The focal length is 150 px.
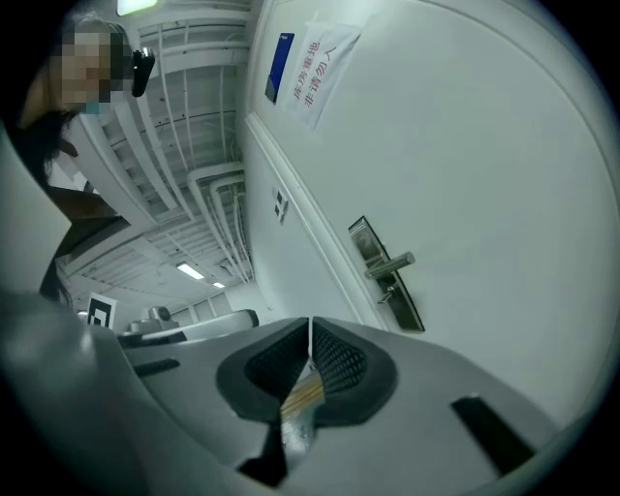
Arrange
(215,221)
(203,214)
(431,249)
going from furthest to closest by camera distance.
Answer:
(215,221), (203,214), (431,249)

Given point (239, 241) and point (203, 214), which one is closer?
point (203, 214)

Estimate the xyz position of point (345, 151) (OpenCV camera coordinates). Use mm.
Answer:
(84, -229, 316)

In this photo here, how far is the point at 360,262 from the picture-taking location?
0.41 metres

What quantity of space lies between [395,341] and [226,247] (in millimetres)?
2825

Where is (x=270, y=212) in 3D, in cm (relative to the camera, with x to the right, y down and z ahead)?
(-26.5, -22.2, 94.6)

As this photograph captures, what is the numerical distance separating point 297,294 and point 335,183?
0.90 meters

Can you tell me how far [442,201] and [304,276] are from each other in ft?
2.39

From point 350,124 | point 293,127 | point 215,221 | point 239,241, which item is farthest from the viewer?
point 239,241

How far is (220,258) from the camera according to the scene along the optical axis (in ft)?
10.01

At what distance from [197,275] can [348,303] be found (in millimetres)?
3556

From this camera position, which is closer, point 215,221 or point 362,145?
point 362,145

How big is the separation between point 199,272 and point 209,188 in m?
2.48

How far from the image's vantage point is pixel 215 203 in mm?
1387

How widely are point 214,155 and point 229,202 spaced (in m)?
0.68

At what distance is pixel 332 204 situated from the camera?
427 mm

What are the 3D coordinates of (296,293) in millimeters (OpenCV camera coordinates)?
(-104, 361, 1087)

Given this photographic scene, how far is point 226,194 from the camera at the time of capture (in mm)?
1539

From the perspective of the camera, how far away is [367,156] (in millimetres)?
275

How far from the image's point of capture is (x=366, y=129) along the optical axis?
246 millimetres

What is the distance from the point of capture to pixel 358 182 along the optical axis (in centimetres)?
32.1

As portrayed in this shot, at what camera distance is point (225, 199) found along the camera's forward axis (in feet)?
5.19

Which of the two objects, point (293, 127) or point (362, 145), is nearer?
point (362, 145)
